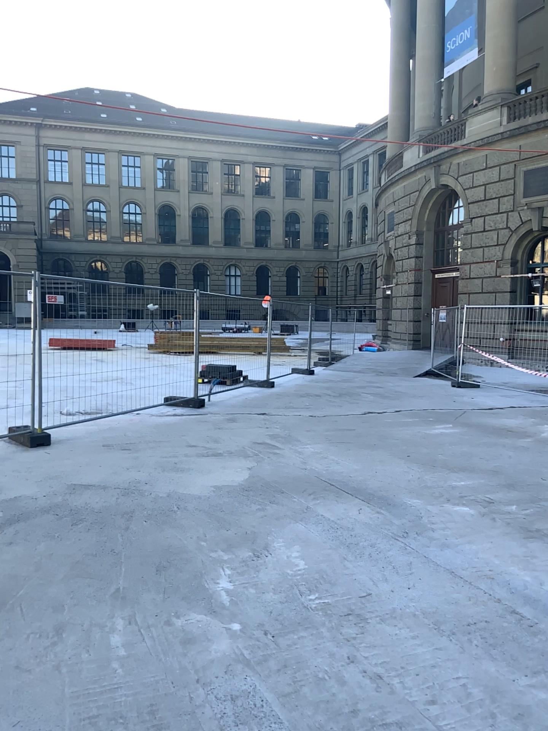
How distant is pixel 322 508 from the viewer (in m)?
4.89

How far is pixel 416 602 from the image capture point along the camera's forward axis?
3352 millimetres

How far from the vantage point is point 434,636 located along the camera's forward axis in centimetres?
300

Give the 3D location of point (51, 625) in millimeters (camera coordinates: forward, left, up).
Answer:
(3000, 1094, -1323)

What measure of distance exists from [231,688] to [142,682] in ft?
1.24

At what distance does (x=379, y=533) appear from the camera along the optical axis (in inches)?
172

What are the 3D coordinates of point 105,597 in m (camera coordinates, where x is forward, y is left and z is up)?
(3.31, 0.91, -1.30)

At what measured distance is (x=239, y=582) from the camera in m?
3.54

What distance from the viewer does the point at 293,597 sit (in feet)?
11.1

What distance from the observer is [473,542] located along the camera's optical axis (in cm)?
425

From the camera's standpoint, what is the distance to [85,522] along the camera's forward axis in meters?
4.36

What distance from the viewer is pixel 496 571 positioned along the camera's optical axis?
379 centimetres

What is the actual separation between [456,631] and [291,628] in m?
0.84

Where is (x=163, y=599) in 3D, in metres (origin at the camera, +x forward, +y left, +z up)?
(3.30, 0.60, -1.32)
